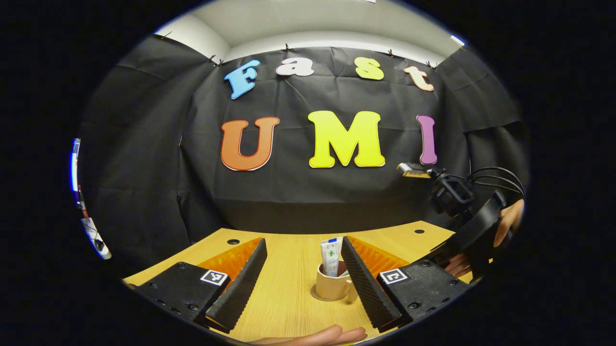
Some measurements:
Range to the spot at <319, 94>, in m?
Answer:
0.666
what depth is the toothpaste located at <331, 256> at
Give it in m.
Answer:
0.255
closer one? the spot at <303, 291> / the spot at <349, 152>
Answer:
spot at <303, 291>
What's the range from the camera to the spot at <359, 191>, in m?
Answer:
0.648
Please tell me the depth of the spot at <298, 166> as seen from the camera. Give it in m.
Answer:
0.648
